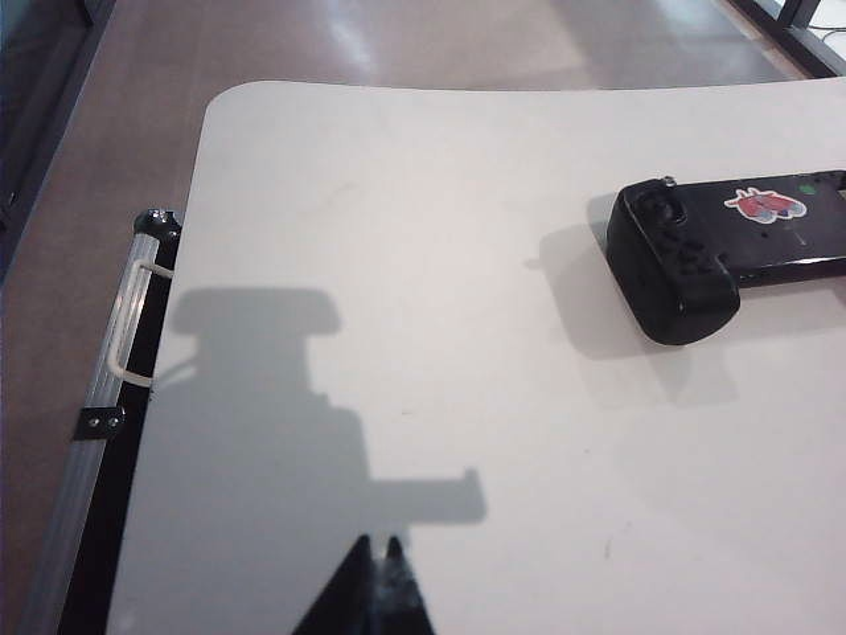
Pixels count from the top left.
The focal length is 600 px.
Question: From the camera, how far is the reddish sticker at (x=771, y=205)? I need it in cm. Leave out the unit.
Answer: 38.6

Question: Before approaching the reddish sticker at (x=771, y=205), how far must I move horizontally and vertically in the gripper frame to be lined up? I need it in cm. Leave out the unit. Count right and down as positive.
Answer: +22.2, +4.4

